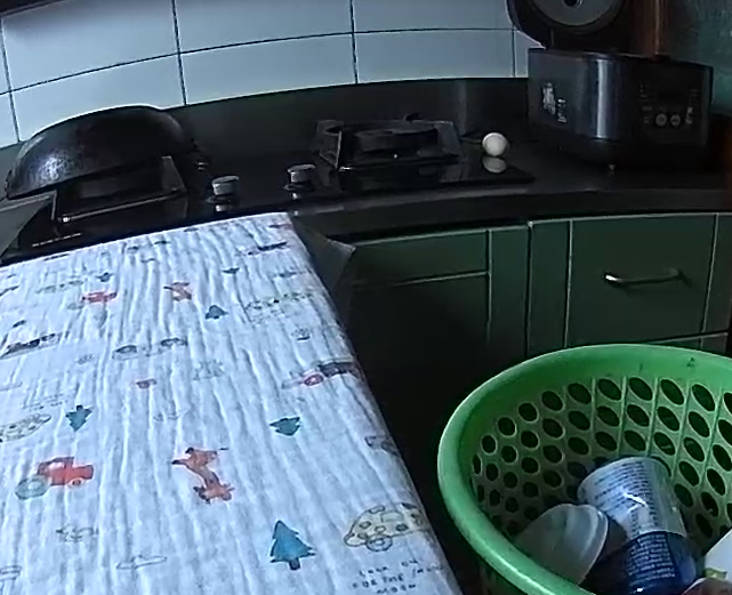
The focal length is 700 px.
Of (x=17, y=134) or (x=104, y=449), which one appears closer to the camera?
(x=104, y=449)

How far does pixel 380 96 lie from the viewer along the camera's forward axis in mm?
1345

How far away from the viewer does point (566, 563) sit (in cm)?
36.1

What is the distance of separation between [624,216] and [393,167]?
1.156 ft

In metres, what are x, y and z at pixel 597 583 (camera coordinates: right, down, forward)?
(0.139, 0.164, 0.376)

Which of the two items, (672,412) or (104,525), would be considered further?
(672,412)

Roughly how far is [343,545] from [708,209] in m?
0.926

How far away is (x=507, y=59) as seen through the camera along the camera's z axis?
1385 mm

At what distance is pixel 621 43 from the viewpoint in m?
1.274

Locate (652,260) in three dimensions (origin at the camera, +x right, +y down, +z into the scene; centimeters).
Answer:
(42.3, -7.1, 99.6)

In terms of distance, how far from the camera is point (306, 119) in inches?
52.10

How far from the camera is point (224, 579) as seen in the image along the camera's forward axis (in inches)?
10.13

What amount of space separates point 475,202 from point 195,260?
0.401 meters

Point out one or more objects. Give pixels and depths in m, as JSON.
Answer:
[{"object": "crumpled can", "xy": [635, 524], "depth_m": 0.385}]

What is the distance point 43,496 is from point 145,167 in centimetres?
77.4

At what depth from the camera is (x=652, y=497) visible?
1.295 feet

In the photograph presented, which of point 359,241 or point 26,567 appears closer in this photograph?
point 26,567

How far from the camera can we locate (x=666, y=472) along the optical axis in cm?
42.2
